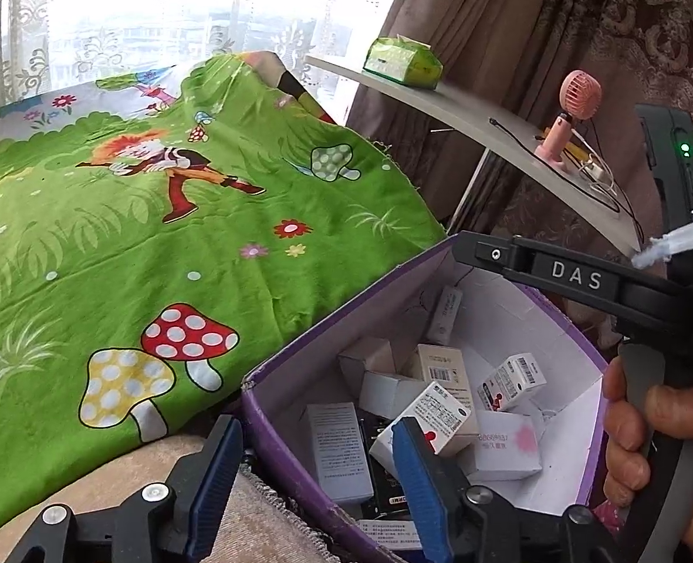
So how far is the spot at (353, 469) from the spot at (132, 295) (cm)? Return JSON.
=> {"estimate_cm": 21}
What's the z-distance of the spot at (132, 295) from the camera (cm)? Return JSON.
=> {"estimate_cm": 22}
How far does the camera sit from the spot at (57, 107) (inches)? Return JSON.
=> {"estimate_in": 16}
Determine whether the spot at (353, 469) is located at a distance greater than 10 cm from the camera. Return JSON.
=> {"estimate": true}
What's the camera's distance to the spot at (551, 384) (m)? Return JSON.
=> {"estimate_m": 0.37}
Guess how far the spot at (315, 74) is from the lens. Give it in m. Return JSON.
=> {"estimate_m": 0.74}
